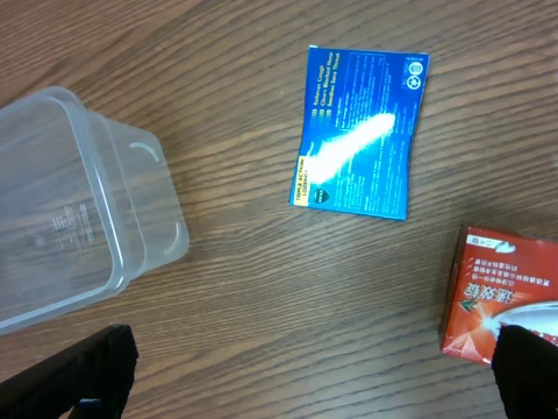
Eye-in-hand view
Would the blue box @ (x=365, y=83) survive a crop that discards the left half of the image?
[A] yes
[B] no
[A] yes

Which side of the image centre is crowded by the blue box @ (x=365, y=83), right or left?
[A] left
[B] right
[B] right

